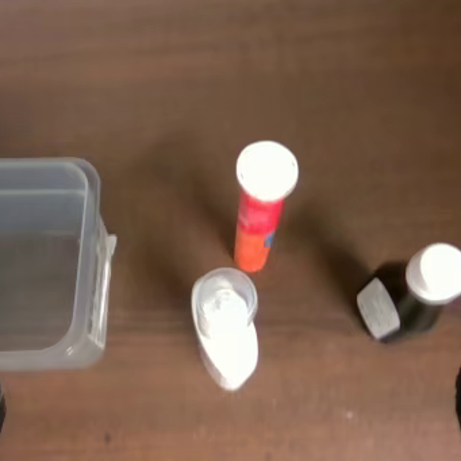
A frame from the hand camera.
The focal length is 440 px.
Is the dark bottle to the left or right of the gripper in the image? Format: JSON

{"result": "right"}

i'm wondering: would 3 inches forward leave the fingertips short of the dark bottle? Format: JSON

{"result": true}

